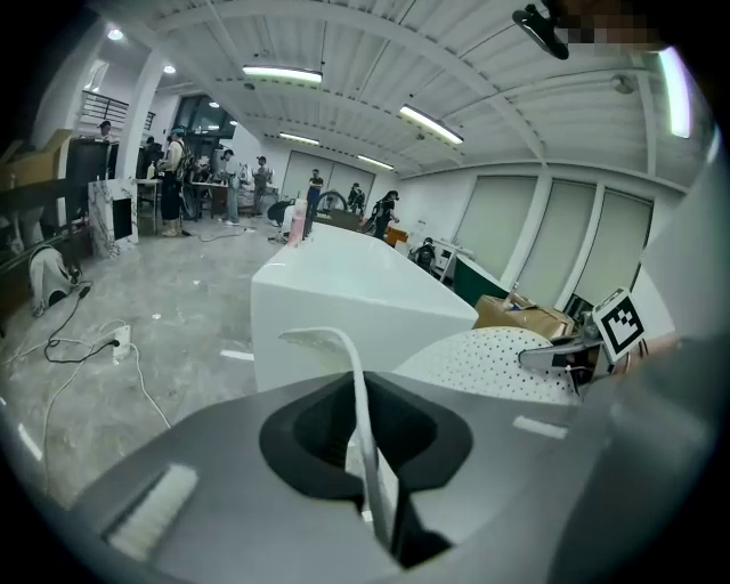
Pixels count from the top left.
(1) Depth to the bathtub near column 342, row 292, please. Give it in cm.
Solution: About 41.6 centimeters.
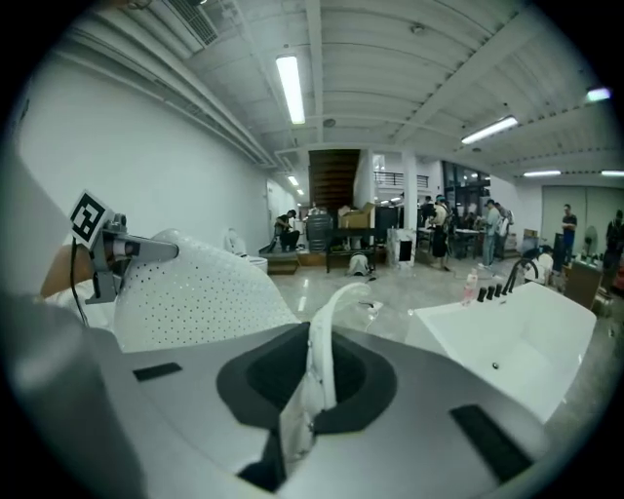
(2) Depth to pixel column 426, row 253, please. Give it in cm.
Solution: About 321.5 centimeters.
